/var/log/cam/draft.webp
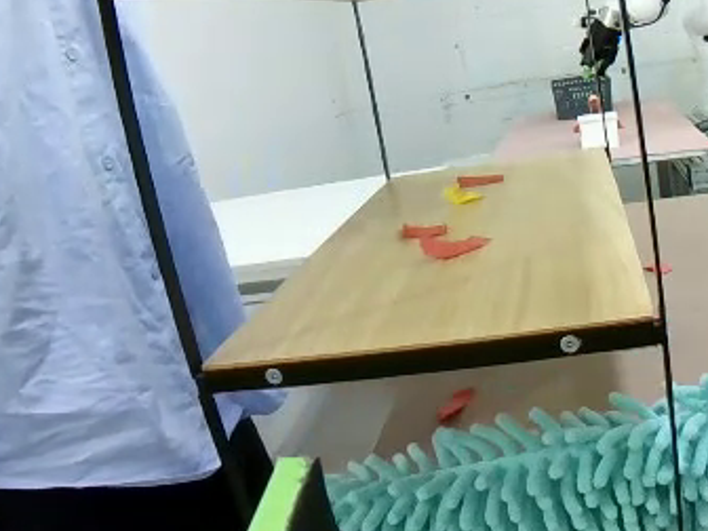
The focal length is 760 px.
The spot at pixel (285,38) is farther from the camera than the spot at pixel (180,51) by 788 millimetres.
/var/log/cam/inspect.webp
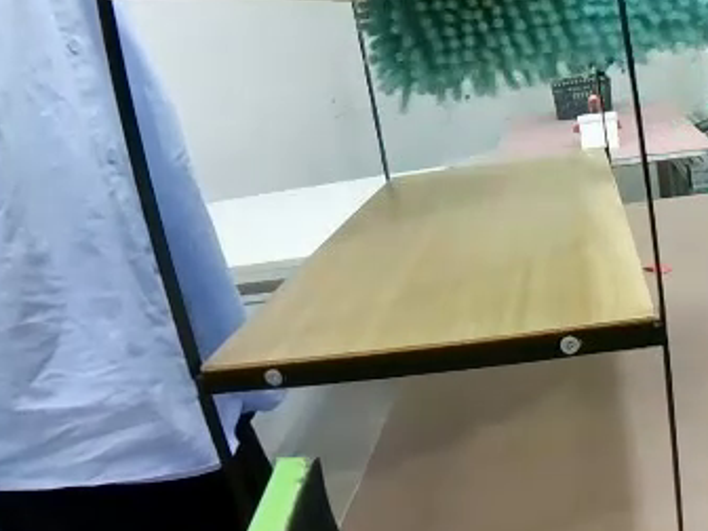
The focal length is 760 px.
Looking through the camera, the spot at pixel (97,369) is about 496 millimetres away.
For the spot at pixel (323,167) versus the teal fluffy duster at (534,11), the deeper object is the spot at pixel (323,167).
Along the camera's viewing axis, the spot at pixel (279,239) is 1298 millimetres out.
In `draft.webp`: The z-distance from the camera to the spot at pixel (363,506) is 381 millimetres.
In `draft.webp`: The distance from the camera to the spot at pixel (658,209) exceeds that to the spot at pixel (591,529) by 640 millimetres.
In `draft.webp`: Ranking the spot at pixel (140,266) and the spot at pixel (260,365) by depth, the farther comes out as the spot at pixel (140,266).
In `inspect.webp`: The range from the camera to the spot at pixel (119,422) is 500 millimetres.
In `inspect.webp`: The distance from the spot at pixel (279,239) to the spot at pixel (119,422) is 813 millimetres.
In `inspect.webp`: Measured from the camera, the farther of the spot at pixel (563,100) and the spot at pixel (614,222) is the spot at pixel (563,100).
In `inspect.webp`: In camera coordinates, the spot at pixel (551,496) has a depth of 450 millimetres.
